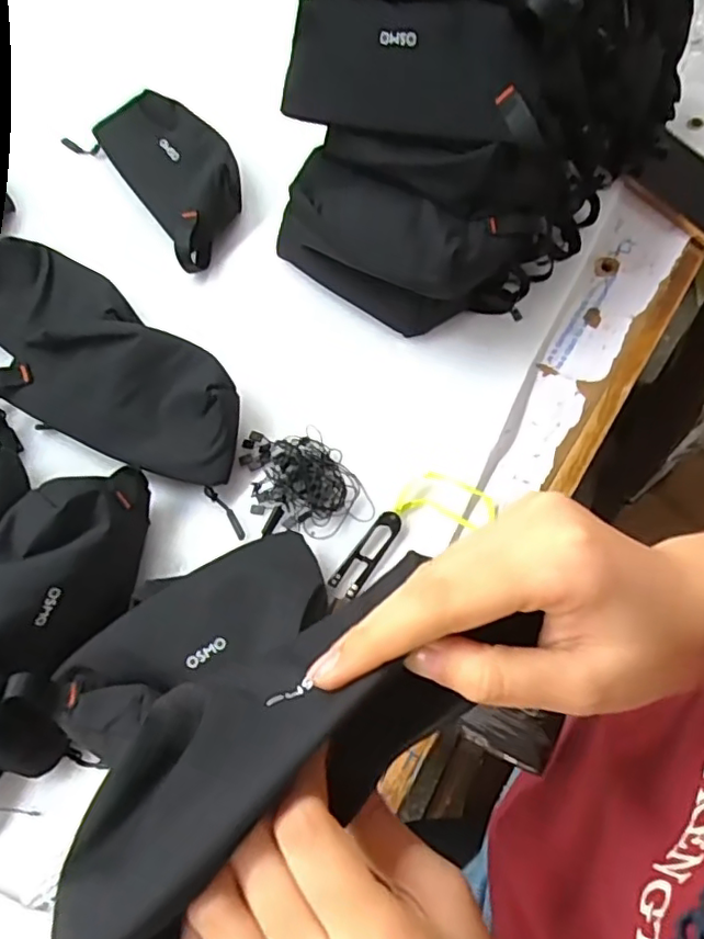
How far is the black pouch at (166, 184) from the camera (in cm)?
61.1
